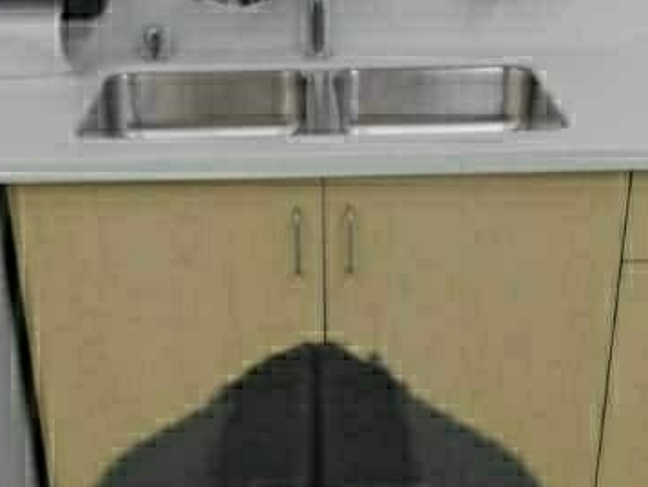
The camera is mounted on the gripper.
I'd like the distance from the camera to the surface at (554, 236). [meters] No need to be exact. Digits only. 1.67
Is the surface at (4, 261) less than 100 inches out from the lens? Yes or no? Yes
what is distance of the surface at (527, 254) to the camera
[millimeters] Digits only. 1684
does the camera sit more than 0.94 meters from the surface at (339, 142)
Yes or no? Yes
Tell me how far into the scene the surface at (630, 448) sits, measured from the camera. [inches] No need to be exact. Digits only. 71
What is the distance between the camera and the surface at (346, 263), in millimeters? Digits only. 1693
